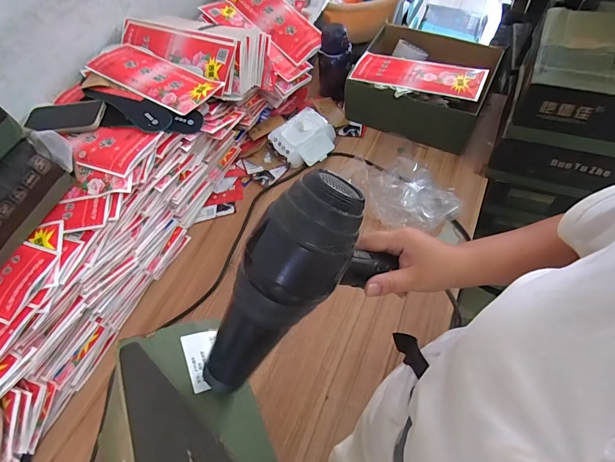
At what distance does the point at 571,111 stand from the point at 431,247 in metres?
0.490

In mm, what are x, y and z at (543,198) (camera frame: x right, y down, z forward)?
(544, -76, 816)

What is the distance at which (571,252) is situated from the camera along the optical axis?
0.342 meters

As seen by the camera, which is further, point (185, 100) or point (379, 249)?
point (185, 100)

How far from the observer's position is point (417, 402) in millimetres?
289

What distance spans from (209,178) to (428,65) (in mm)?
593

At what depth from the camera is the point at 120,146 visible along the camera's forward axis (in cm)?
66.6

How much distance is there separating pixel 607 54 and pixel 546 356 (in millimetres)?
709

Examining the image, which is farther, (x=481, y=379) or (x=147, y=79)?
(x=147, y=79)

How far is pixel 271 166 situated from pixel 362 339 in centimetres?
49.1

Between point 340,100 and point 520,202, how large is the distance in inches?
21.38

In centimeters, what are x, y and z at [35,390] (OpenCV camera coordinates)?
(-44.7, 26.1, 60.1)

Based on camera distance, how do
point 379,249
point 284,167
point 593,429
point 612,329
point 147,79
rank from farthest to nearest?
1. point 284,167
2. point 147,79
3. point 379,249
4. point 612,329
5. point 593,429

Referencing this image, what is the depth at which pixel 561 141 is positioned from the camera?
2.230 feet

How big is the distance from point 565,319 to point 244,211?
2.377ft

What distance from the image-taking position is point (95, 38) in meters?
0.809

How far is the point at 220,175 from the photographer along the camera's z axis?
886 mm

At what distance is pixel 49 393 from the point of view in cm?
62.2

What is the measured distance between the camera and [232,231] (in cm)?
84.7

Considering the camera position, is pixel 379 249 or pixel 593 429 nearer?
pixel 593 429

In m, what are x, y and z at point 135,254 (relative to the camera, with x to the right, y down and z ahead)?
(-0.341, 0.046, 0.721)

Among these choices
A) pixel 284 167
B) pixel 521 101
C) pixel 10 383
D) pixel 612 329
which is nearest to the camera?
pixel 612 329

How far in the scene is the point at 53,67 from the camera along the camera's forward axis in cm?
75.6
